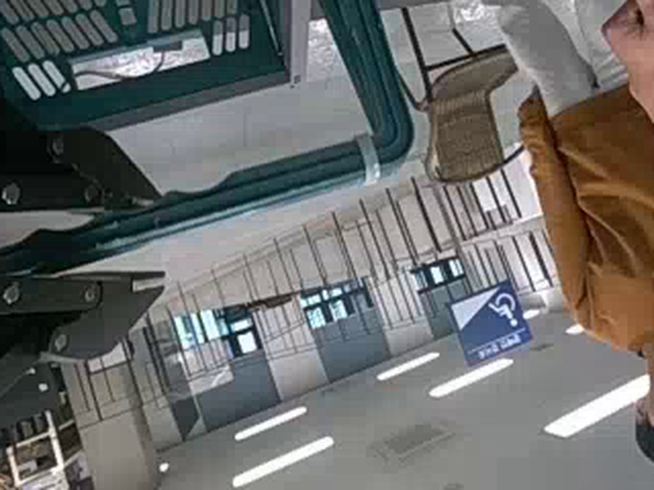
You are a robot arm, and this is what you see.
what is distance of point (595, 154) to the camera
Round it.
1.01 m
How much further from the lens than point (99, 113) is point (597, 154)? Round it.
0.71 m
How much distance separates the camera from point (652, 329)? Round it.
0.99 m
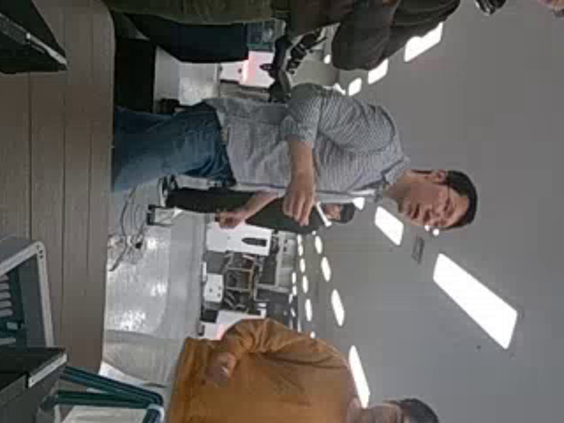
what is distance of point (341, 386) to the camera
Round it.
1.34 m
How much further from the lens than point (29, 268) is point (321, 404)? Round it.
0.96 m
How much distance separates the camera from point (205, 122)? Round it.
1.16 m
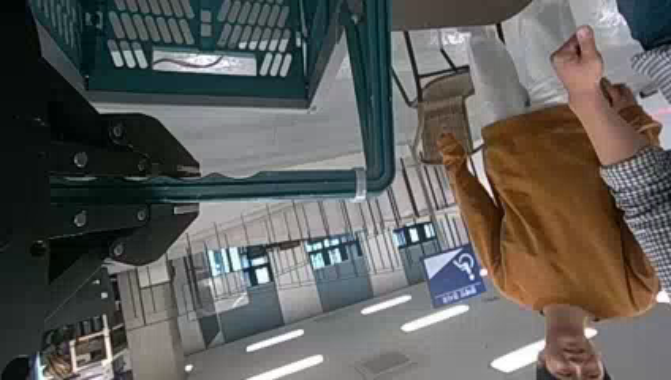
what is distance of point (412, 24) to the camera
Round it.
0.56 m
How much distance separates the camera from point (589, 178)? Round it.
0.94 m
